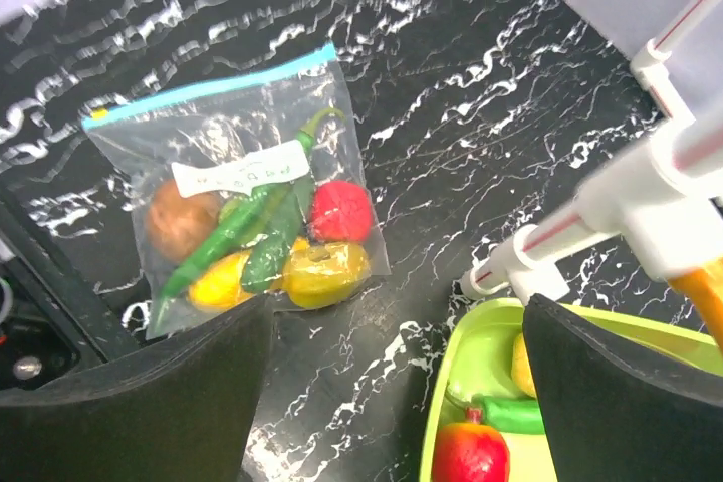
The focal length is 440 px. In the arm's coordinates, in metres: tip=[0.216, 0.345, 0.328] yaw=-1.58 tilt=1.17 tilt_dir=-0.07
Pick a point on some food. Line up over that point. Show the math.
Food: pixel (182, 216)
Where the gripper would land: (357, 352)
Gap right in the image ≈ -0.167 m
Gap up in the image ≈ 0.121 m
Image right, in the arm's axes = (cos(yaw), sin(yaw)) = (cos(-1.58), sin(-1.58)) = (-0.009, -1.000)
Image up, in the arm's axes = (-sin(yaw), cos(yaw)) = (1.000, -0.009)
Move = gap right × image right + gap up × image up = -0.167 × (-0.009, -1.000) + 0.121 × (1.000, -0.009) = (0.123, 0.166) m
Target = tip + move = (0.216, 0.345) + (0.123, 0.166) = (0.339, 0.511) m
Length of the move = √(0.123² + 0.166²) = 0.207 m
Lined up before the move (within 0.02 m)? 0.207 ≥ 0.02, so no
